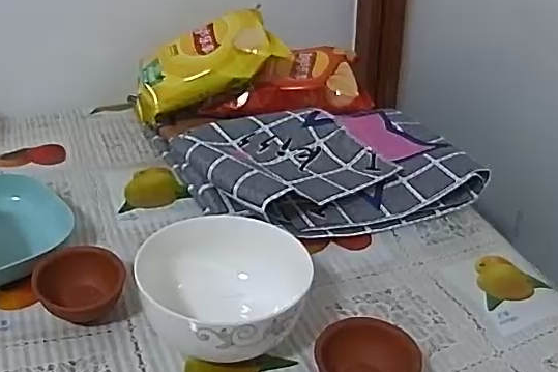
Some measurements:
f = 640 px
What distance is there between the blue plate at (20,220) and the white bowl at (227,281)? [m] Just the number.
0.214
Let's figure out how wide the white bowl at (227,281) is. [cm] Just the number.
11.6
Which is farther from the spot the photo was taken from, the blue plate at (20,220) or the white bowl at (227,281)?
blue plate
